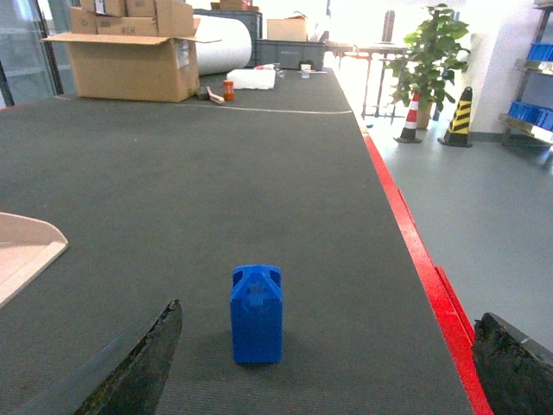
**Question:** What's the straight distance from the point at (302, 333) over to the red strip at (415, 260)?
**Answer:** roughly 22.1 cm

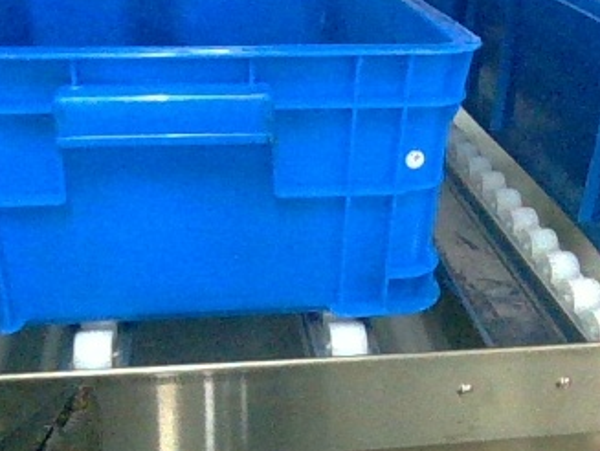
**Question:** What's the straight distance from the steel shelf rail at (426, 417) over to the point at (285, 303)?
**Answer:** roughly 10.3 cm

